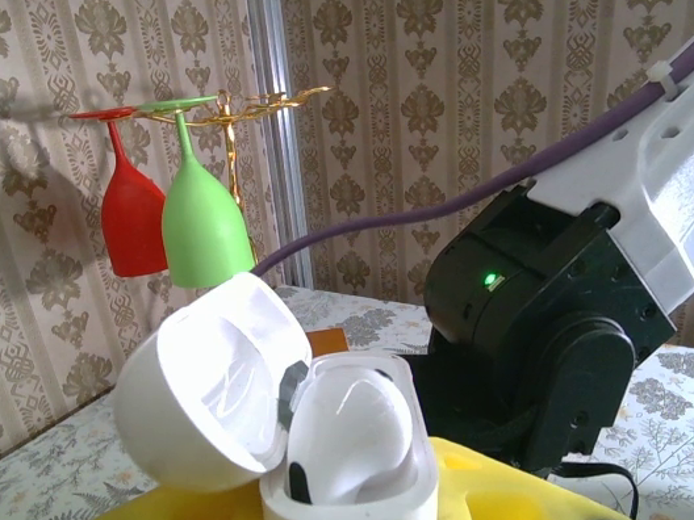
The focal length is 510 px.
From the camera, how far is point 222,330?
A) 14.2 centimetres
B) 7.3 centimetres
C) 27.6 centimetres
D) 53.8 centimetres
B
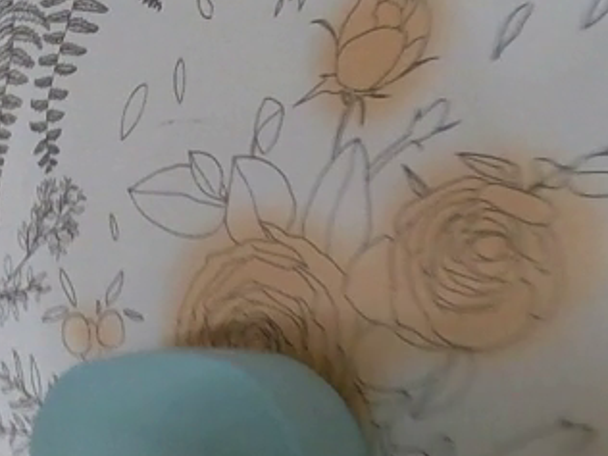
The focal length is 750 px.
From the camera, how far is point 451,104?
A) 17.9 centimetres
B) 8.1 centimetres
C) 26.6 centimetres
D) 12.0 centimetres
D
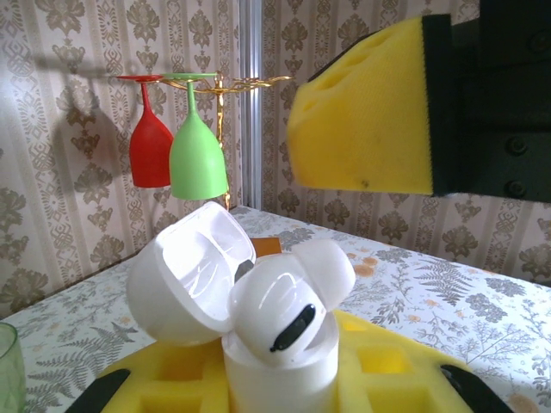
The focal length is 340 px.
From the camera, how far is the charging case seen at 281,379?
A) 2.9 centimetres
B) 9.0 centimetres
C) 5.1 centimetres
C
